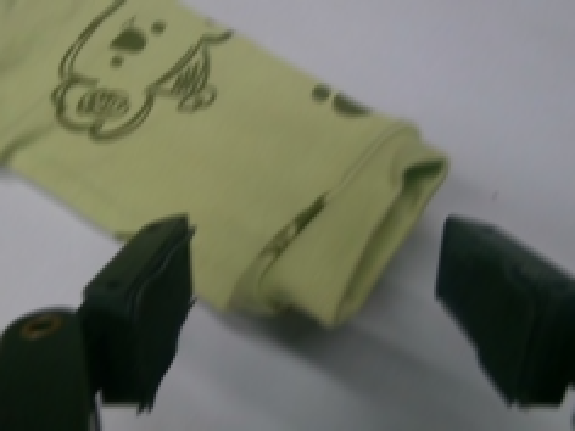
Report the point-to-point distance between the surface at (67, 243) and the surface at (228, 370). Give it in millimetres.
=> 73 mm
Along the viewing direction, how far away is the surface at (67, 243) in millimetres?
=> 135 mm
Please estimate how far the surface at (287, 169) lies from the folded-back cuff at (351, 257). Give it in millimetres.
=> 51 mm
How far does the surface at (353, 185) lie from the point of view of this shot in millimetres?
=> 112 mm
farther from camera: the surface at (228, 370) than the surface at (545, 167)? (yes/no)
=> No
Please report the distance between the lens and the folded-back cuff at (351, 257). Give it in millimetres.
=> 100 mm
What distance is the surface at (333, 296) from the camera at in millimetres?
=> 97 mm
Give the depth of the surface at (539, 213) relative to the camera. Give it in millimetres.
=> 132 mm
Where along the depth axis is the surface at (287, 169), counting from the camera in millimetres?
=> 141 mm
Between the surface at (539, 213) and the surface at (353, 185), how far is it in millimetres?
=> 69 mm
